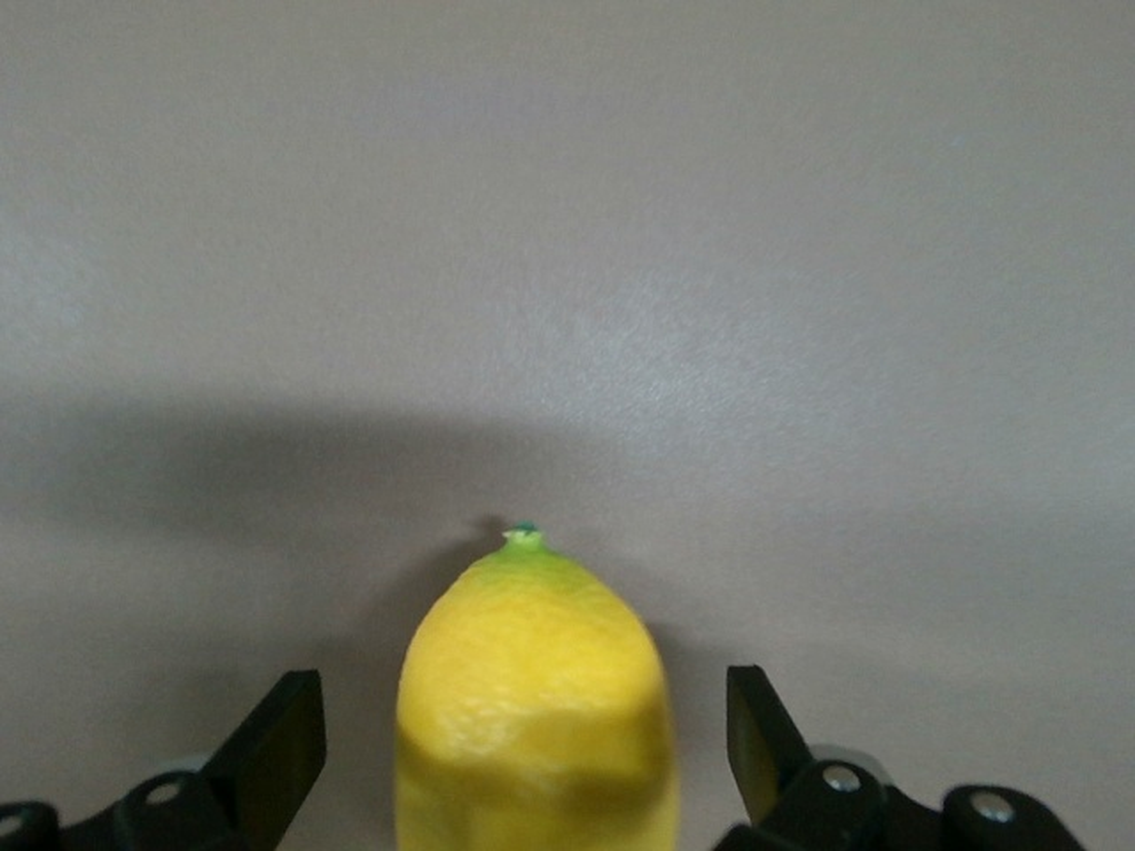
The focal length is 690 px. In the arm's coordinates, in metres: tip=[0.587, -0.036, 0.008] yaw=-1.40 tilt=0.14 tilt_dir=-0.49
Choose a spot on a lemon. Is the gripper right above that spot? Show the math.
Lemon: at (536, 701)
Going straight down, the gripper lands at: (526, 678)
Error right in the picture ≈ 0.001 m
Error up in the picture ≈ 0.011 m (as if seen from straight overhead; perspective puts the point's pixel below the landing spot)
Picture right, in the arm's axes = (cos(yaw), sin(yaw)) = (cos(-1.40), sin(-1.40)) = (0.170, -0.985)
Picture up, in the arm's axes = (-sin(yaw), cos(yaw)) = (0.985, 0.170)
Move = error right * picture right + error up * picture up = 0.001 * (0.170, -0.985) + 0.011 * (0.985, 0.170) = (0.011, 0.001) m
Goal = tip + move = (0.587, -0.036) + (0.011, 0.001) = (0.598, -0.035) m
Length of the move = sqrt(0.011^2 + 0.001^2) = 0.011 m
Lined up (within 0.02 m)? 0.011 < 0.02, so yes
